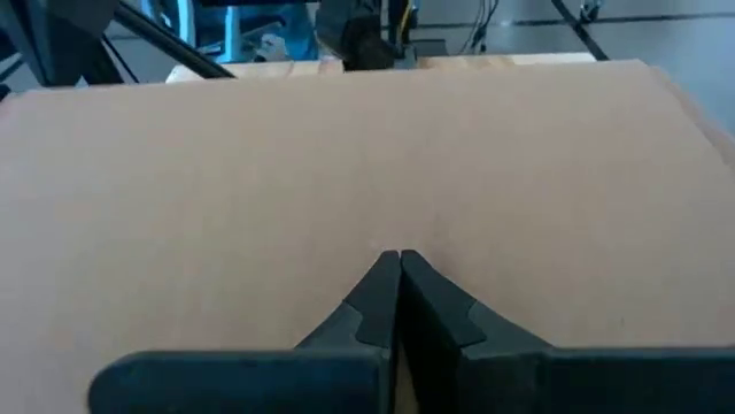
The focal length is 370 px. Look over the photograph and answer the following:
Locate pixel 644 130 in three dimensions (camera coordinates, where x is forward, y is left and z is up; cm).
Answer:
(16.3, -12.3, 3.5)

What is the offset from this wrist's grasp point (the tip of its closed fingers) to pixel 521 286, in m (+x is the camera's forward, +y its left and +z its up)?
(0.013, -0.040, -0.007)

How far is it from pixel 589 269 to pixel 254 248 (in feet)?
0.381

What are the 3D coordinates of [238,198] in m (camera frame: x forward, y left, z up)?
(0.148, 0.051, 0.004)

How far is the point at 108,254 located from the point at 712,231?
218 millimetres

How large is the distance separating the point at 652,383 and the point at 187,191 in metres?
0.155

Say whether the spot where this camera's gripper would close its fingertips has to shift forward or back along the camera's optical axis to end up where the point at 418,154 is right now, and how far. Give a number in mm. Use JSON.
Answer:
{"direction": "forward", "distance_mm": 50}

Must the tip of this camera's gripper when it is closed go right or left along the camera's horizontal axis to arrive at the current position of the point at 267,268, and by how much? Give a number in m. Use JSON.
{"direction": "left", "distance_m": 0.045}

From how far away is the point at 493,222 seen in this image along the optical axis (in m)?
0.138

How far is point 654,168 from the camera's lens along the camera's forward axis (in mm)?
150

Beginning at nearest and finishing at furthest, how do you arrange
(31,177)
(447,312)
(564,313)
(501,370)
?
(501,370)
(447,312)
(564,313)
(31,177)

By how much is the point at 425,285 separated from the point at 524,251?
0.212ft

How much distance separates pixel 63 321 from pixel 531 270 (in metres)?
0.156

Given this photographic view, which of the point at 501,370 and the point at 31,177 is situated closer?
the point at 501,370

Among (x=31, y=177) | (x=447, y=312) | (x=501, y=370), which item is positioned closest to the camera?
(x=501, y=370)

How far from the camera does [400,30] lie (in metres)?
0.477

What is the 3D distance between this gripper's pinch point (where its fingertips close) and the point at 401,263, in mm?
15

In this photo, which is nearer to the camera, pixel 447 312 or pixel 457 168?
pixel 447 312

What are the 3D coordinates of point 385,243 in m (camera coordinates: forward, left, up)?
(0.134, -0.007, -0.012)

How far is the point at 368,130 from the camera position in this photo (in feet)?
0.553

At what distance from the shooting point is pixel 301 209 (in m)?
0.144

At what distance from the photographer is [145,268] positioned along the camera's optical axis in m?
0.131

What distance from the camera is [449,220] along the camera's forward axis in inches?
5.47

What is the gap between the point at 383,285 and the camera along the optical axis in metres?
0.081

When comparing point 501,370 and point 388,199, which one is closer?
point 501,370

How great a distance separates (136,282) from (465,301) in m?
0.113

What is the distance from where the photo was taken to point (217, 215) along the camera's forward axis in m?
0.143
